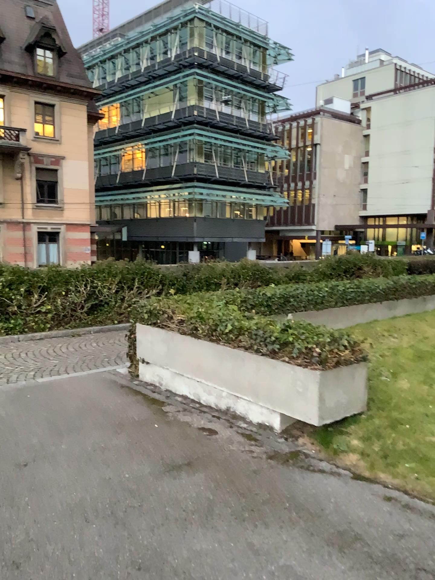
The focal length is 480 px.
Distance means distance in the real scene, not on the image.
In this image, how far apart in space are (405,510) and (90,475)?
1.96 metres

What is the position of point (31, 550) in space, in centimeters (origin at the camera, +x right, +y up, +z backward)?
(-93, -134, -242)

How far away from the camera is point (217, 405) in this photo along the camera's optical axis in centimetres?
461

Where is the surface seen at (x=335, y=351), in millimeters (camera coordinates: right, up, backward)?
(941, -535, -3812)

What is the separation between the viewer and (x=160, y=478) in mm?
3158

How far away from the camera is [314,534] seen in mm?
2494

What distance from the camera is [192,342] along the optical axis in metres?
4.81

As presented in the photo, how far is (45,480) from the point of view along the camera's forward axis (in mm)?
3141

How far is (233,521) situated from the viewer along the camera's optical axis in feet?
8.69

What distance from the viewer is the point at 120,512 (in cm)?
275

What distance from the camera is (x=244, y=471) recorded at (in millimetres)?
3236

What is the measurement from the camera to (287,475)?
316cm

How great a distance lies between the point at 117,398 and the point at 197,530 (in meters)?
2.46

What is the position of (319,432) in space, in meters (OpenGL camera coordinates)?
(0.81, -1.17, -3.78)

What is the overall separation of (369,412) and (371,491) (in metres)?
1.14
